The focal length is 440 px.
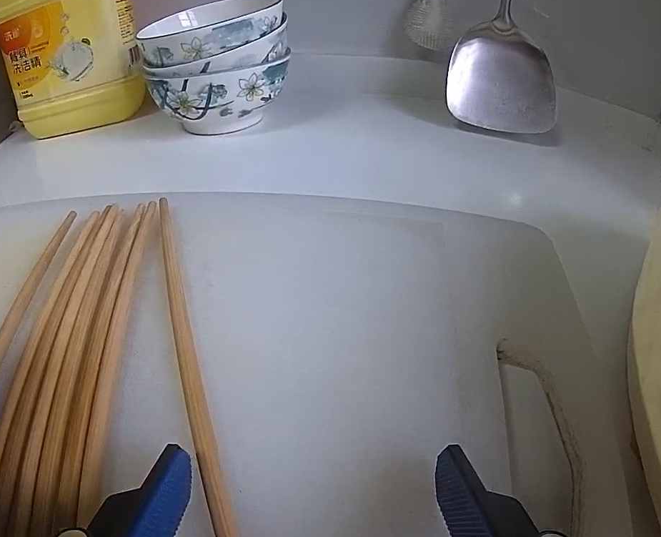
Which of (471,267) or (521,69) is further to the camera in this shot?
(521,69)

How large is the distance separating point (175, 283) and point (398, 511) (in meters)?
0.121

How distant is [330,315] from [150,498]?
0.098 m

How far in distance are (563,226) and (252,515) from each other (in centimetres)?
23.6

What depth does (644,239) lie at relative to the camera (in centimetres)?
24.5

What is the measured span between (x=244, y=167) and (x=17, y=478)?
0.227 metres

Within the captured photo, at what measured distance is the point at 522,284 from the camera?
184 millimetres

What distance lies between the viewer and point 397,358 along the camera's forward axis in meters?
0.150

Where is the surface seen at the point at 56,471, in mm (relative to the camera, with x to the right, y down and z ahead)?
(-86, 59, 106)

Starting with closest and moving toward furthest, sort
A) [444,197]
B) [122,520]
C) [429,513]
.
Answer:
[122,520]
[429,513]
[444,197]

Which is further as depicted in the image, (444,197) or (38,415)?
(444,197)

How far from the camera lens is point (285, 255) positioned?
19.1cm

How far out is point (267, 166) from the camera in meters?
0.283

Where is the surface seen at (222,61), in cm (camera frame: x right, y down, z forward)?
(-7.1, -14.6, 27.4)

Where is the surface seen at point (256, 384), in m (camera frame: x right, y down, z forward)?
(-0.025, 0.038, 0.140)

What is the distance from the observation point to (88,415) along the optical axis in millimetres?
122

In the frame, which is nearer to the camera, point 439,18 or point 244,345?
point 244,345

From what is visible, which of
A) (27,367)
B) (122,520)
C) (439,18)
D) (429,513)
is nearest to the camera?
(122,520)

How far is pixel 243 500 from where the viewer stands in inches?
4.28

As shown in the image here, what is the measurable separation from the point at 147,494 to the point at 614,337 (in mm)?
199

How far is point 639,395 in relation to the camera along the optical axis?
0.128 meters

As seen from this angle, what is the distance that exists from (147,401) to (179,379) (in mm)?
13

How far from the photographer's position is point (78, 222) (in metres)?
0.217
